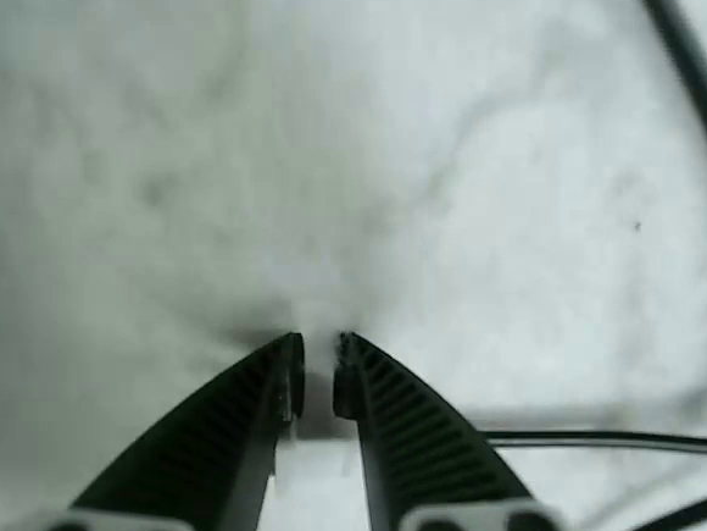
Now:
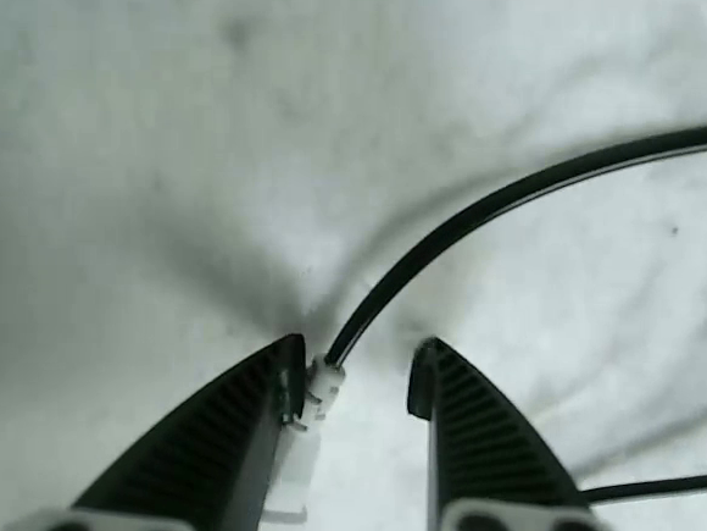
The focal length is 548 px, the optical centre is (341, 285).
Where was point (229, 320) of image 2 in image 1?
hidden
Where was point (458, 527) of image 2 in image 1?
on the gripper
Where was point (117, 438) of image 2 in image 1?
out of view
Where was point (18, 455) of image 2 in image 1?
out of view
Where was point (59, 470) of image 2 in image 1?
out of view
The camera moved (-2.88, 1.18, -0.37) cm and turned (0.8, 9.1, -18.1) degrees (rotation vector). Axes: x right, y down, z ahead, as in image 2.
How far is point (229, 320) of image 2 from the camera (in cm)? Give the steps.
Same point in image 1: hidden, so can't triangulate
Estimated depth ≈ 12.2 cm
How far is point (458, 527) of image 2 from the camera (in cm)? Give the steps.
Same point in image 1: it moves with the camera, so can't triangulate
Estimated depth ≈ 7.4 cm
